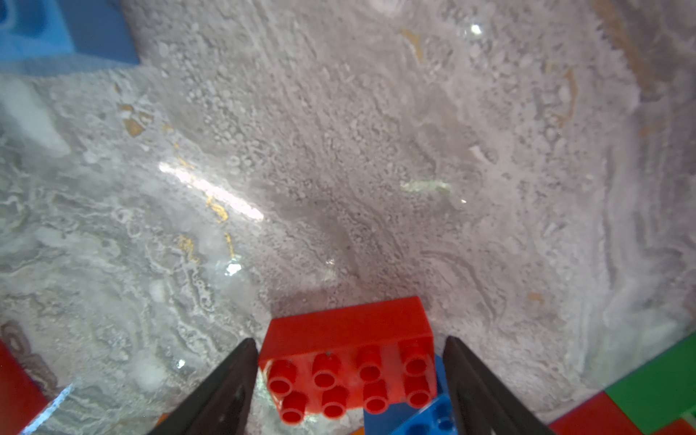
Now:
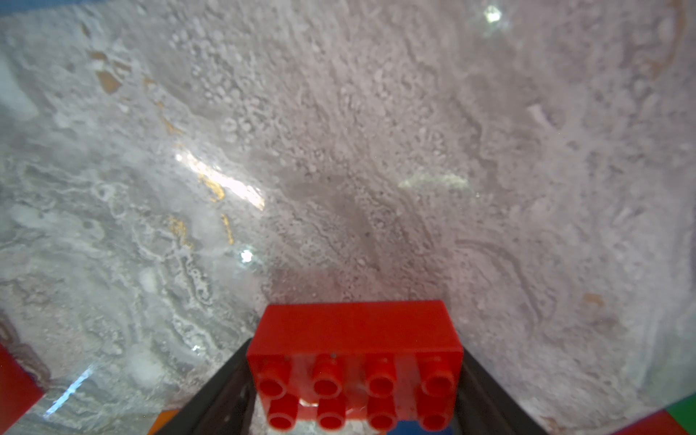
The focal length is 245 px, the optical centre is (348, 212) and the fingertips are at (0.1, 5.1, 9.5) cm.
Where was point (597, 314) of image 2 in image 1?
[540, 310]
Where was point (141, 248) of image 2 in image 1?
[152, 263]
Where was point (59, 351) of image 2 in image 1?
[68, 360]
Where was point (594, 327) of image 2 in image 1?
[539, 321]
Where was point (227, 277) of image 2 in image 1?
[228, 287]
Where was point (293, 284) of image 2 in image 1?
[285, 291]
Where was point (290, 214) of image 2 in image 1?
[284, 232]
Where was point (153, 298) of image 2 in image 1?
[161, 307]
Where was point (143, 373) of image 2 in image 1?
[147, 377]
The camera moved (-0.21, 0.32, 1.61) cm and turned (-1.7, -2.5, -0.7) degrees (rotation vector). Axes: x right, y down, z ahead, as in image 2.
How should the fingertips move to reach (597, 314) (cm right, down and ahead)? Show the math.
Match in image 1: (540, 310)
Lens distortion: small
Corrected for the turn = (540, 310) rotated by (1.7, 2.5, 0.7) degrees = (554, 307)
Disparity in x = 554 - 597 = -43 px
Pixels from centre = 554 - 348 = 206 px
Depth = (focal length × move right - pixels from centre × move ahead) / disparity = (245 × (-0.21) - 206 × 1.61) / (-43) = (-51.45 - 331.66) / (-43) = -383.11 / (-43) = 8.9 cm
Right of the camera ≈ 9.1 cm
Down from the camera ≈ 3.5 cm
Offset = (right, down, depth) - fingertips = (9.1, 3.5, 8.9) - (0.1, 5.1, 9.5) = (9.0, -1.6, -0.6) cm
Would the fingertips close on that exact spot? no
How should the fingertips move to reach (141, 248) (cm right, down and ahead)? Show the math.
Match in image 1: (152, 263)
Lens distortion: small
Corrected for the turn = (152, 263) rotated by (1.7, 2.5, 0.7) degrees = (169, 252)
Disparity in x = 169 - 141 = 28 px
Pixels from centre = 169 - 348 = -179 px
Depth = (focal length × move right - pixels from centre × move ahead) / disparity = (245 × (-0.21) - (-179) × 1.61) / 28 = (-51.45 - (-288.19)) / 28 = 236.74 / 28 = 8.5 cm
Right of the camera = (x - centre x) × depth / focal length = (141 - 348) × 8.5 / 245 = -7.2 cm
Down from the camera = (y - centre y) × depth / focal length = (248 - 212) × 8.5 / 245 = 1.2 cm
Offset = (right, down, depth) - fingertips = (-7.2, 1.2, 8.5) - (0.1, 5.1, 9.5) = (-7.3, -3.9, -1.0) cm
Would the fingertips close on that exact spot? no
